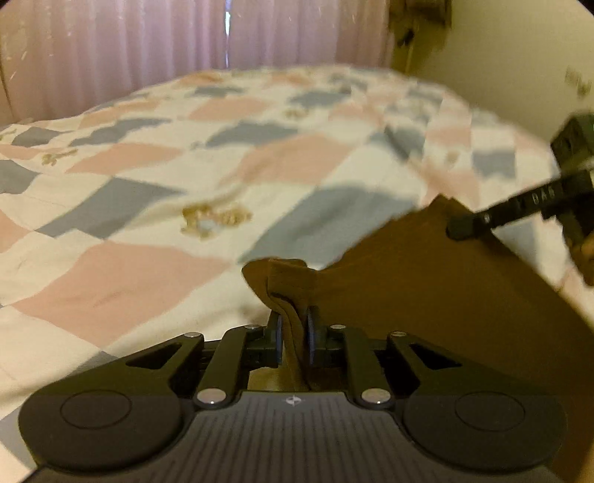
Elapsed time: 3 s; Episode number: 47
<question>From where this photo was taken, how far away is point x=197, y=312, in cm? Round it.</question>
<answer>19</answer>
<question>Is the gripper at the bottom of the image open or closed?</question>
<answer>The gripper is nearly closed, with fabric between its fingers.</answer>
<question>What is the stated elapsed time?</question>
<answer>3 s</answer>
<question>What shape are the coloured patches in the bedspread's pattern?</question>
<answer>Diamond-shaped</answer>
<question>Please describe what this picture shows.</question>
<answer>The picture shows a black gripper holding a piece of brown fabric over a bed with a patterned cover, while another black gripper holds the fabric at the right.</answer>
<question>Estimate the camera's range to the brown garment @ x=426, y=282. Answer in cm. Round it.</question>
<answer>19</answer>
<question>Tell me the distance from the viewpoint to the checked quilt @ x=148, y=222. Answer in cm. Round it.</question>
<answer>26</answer>
